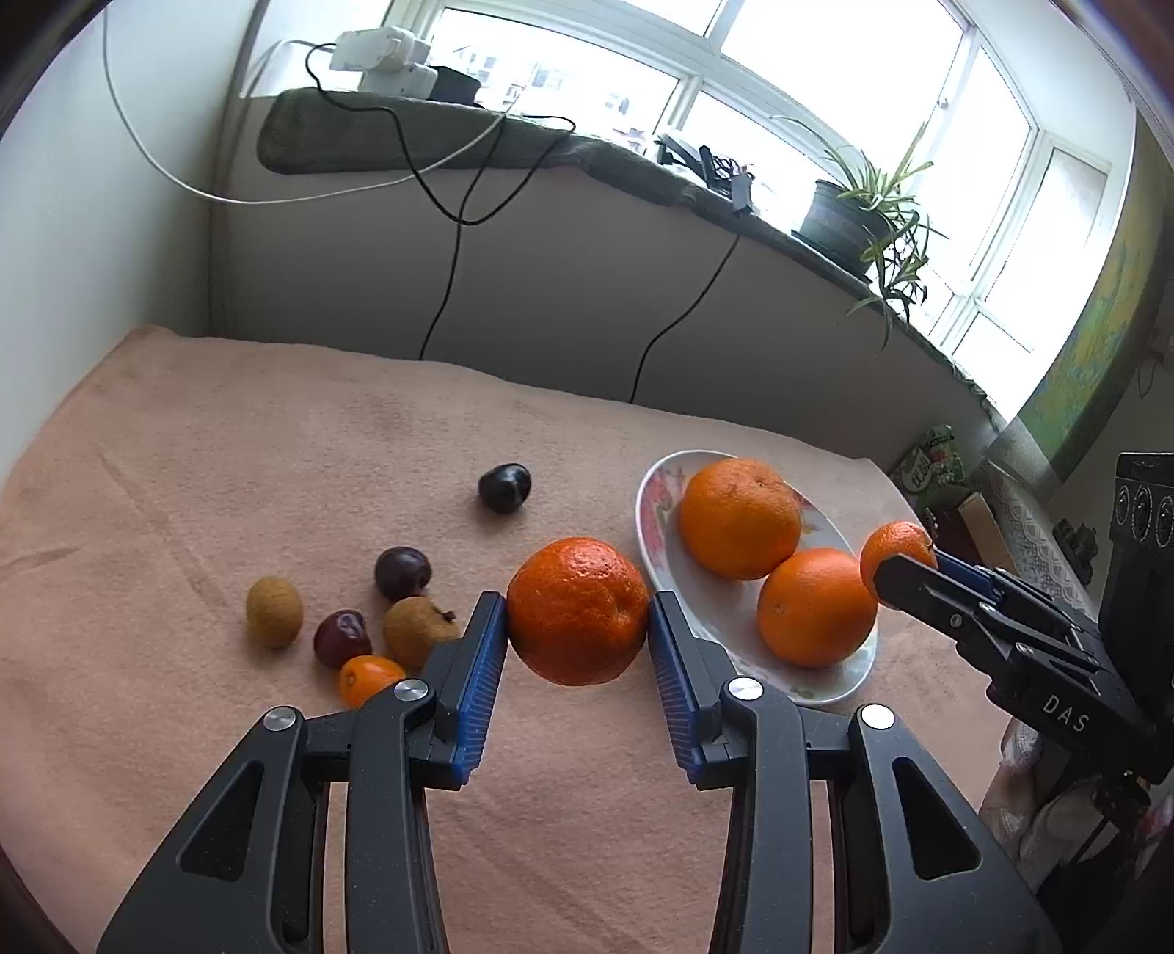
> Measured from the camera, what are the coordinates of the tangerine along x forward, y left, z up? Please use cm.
(10.6, 0.0, -2.9)
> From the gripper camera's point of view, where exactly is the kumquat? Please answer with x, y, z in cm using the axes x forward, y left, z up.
(13.3, 7.2, -6.5)
